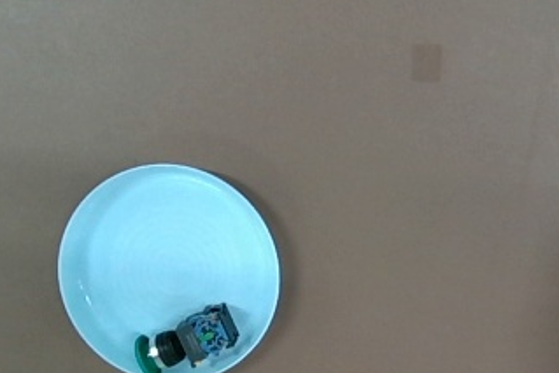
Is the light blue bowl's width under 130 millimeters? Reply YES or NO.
NO
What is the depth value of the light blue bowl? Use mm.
574 millimeters
